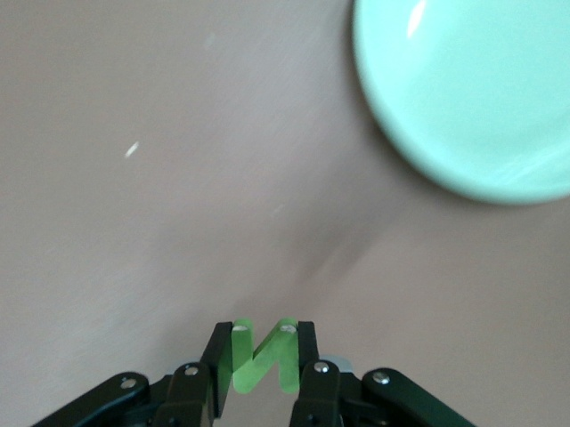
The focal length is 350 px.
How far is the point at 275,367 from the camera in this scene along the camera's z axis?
0.234 m

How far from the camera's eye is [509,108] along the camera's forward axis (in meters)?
0.216

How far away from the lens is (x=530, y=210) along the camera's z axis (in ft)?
0.744

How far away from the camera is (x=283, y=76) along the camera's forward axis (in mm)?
212

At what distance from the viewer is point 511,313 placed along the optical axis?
0.771 feet

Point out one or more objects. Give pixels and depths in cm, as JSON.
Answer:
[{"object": "green letter", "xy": [260, 358], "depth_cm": 14.9}]

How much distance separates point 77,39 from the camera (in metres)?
0.205

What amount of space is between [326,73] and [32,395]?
286 millimetres

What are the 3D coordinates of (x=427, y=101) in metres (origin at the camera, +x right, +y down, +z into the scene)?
(0.087, -0.070, 0.212)

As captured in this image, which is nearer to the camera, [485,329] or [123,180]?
[123,180]

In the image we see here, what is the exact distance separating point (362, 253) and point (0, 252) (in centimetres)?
23.2

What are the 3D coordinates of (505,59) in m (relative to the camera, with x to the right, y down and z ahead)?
(0.136, -0.097, 0.213)

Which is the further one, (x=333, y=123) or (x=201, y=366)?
(x=333, y=123)

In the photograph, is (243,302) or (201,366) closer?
(201,366)

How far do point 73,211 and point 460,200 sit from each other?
0.817 ft

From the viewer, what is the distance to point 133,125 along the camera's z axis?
0.695 ft

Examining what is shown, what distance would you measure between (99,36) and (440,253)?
0.254 meters

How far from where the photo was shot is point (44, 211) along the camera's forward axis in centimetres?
21.5
